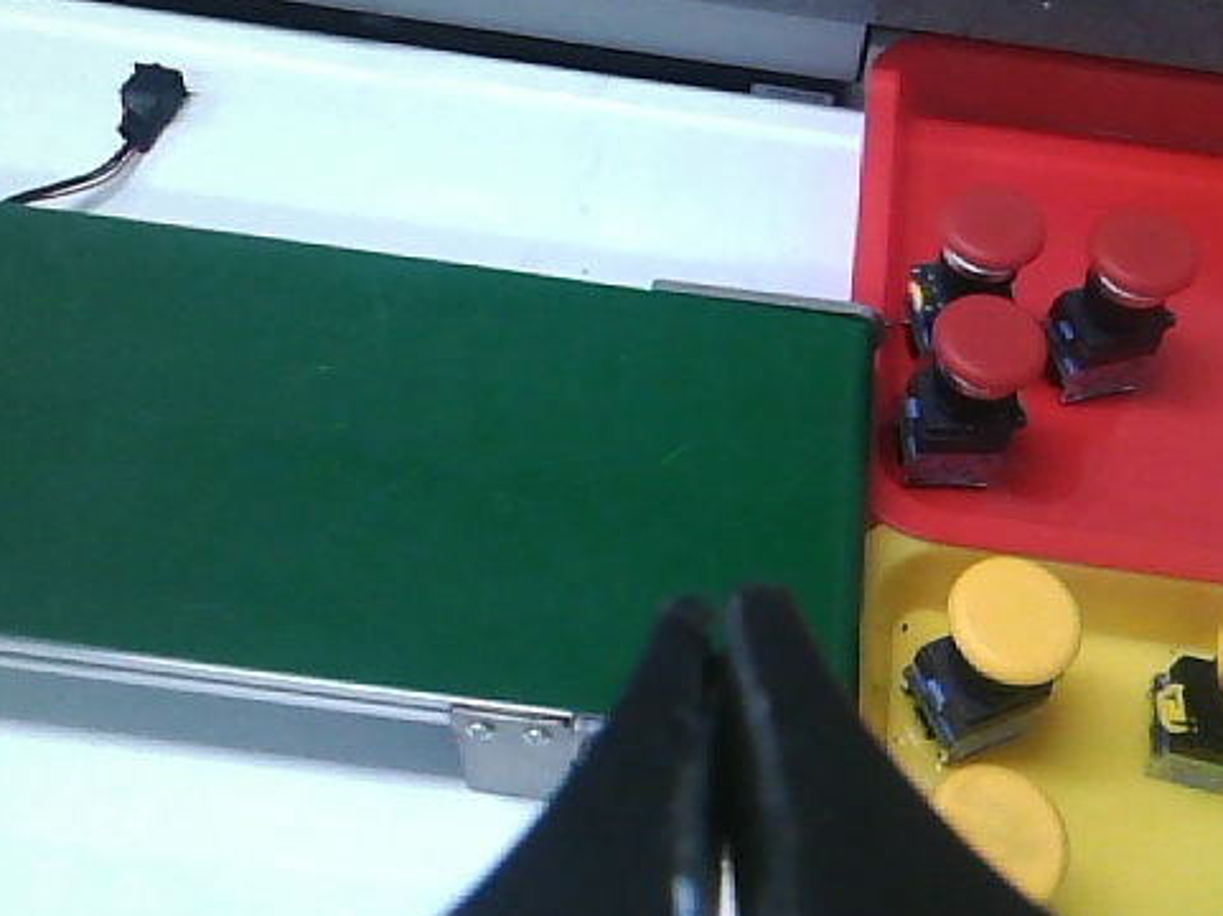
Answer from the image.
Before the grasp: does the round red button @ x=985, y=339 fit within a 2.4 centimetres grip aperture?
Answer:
No.
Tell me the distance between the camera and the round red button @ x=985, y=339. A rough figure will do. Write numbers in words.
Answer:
Forty-one centimetres.
